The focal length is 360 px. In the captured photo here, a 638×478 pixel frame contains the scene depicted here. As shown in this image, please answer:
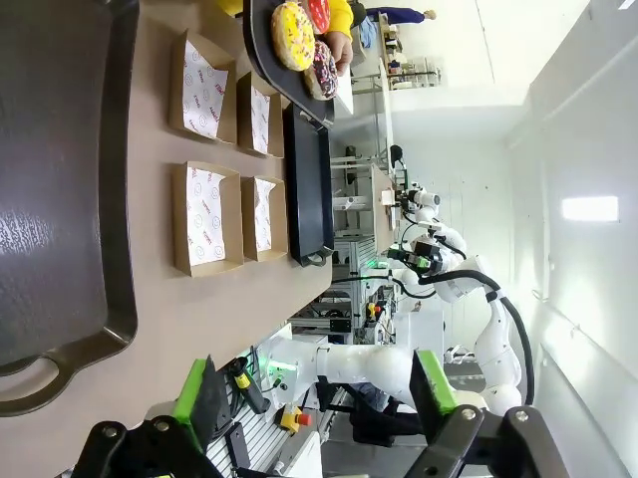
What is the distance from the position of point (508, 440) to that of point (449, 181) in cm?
501.8

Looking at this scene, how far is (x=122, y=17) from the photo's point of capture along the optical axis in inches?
11.74

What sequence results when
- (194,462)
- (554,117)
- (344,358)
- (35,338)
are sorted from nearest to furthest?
(194,462), (35,338), (344,358), (554,117)

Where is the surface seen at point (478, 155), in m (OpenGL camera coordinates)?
(2.205, 1.211, -4.536)

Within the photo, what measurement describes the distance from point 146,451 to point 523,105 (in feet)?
16.079

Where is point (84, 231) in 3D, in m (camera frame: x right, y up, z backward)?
(-0.222, 0.012, -0.293)

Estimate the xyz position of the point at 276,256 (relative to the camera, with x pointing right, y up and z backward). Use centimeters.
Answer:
(-8.0, -2.4, -68.2)

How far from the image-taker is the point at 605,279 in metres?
2.120

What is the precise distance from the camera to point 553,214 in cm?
316.2

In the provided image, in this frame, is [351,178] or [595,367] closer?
[595,367]

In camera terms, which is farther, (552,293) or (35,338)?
(552,293)

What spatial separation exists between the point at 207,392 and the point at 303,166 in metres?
0.797

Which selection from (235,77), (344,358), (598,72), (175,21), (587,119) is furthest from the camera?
(587,119)

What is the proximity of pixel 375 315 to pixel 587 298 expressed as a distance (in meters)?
1.836

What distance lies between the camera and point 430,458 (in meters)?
0.075

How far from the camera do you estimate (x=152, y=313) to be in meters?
0.383

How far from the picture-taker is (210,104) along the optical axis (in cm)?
50.3

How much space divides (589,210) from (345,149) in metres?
3.271

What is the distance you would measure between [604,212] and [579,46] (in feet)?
4.715

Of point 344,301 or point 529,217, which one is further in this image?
point 529,217

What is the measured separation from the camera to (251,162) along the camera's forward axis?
0.634 m

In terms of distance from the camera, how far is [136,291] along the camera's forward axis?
0.362 m

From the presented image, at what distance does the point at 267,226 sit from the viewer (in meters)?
0.686
